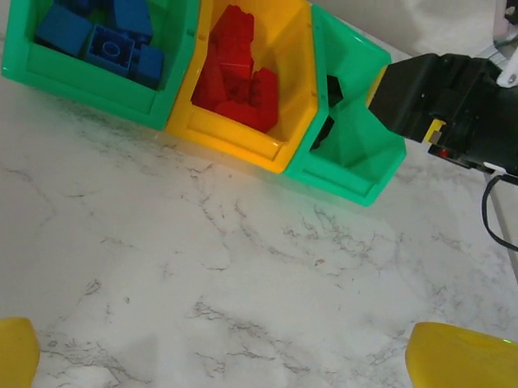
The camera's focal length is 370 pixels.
Out of the blue lego at <63, 30> and the yellow-orange bin at <283, 42>, which is closer to the end effector?
Answer: the blue lego
